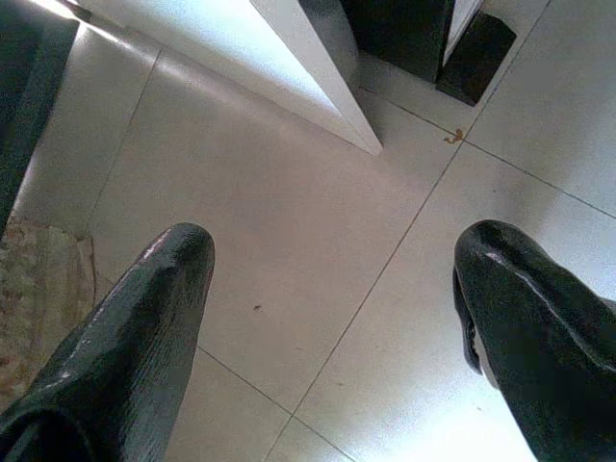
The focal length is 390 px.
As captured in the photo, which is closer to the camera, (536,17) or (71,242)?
(536,17)

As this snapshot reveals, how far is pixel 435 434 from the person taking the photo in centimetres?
66.7

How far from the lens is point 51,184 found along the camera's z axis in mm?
908

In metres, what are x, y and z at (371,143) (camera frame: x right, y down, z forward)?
(0.091, -0.131, 0.605)

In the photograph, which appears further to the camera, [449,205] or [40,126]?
[40,126]

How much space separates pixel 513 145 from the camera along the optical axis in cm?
62.3

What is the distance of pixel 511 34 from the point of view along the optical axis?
597mm

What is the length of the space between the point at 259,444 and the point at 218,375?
0.519 feet

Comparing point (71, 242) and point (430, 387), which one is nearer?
point (430, 387)

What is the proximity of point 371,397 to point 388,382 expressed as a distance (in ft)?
0.14

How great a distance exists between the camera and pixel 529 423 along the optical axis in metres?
0.07

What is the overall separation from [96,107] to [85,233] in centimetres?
28.4

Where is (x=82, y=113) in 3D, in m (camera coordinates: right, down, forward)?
(-0.515, -0.261, 0.877)

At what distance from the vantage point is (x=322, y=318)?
28.54 inches

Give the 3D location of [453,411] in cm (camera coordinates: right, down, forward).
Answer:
(23.7, 30.5, 65.5)

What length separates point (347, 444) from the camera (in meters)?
0.72

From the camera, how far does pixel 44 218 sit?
3.023 ft

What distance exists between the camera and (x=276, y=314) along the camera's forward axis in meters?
0.75

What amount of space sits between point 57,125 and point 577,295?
3.504ft

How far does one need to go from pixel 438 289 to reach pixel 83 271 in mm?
780

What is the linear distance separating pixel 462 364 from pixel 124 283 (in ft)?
2.22
